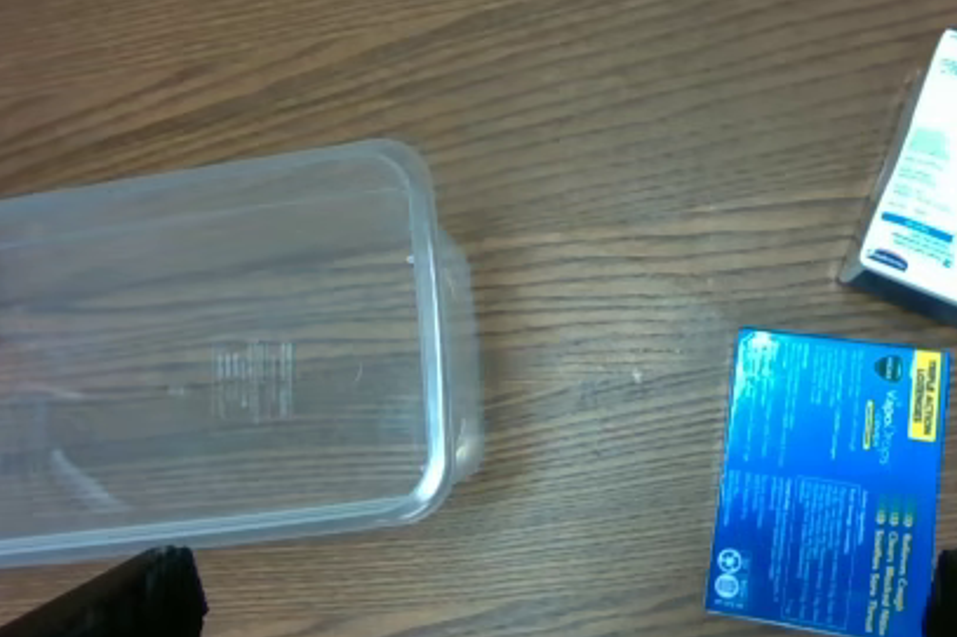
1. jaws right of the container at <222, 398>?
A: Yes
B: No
A
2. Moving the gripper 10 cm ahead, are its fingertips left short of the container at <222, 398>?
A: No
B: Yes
B
